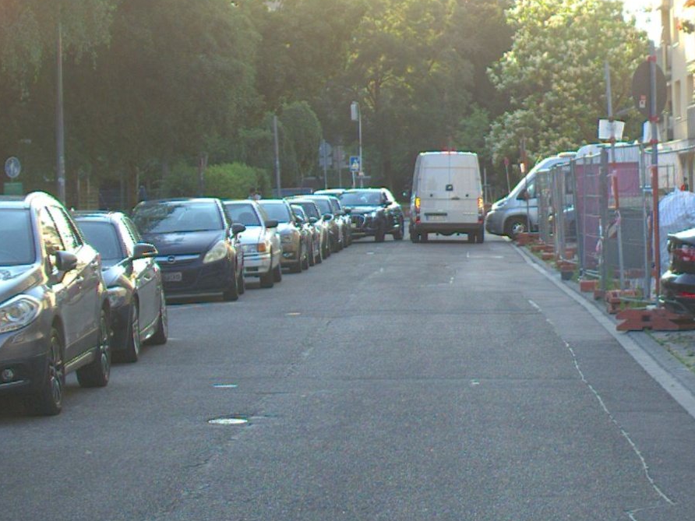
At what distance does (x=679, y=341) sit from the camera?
2610 cm

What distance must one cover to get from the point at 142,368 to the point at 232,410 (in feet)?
16.1

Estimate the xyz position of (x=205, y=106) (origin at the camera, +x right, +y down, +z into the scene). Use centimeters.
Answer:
(-329, -356, 6198)

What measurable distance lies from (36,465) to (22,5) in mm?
28557

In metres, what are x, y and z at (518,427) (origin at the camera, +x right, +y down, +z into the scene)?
(1.13, 1.10, 17.68)

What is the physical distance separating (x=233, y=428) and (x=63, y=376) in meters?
1.29

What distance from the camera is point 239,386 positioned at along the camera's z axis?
71.0 feet

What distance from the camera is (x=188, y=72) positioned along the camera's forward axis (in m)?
61.3

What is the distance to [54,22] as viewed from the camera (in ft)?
142

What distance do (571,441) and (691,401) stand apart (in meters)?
3.24

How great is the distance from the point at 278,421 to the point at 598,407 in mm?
2430

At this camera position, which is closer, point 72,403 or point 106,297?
point 72,403

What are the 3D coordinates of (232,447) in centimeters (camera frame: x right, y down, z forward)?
(-71, 115, 1662)

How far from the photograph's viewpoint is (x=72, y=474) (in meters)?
15.0

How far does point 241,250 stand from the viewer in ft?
121

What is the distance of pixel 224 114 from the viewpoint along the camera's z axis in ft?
214

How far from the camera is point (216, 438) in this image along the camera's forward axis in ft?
56.3

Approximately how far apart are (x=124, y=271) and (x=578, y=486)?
8.13 metres

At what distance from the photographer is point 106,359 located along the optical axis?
66.6 ft
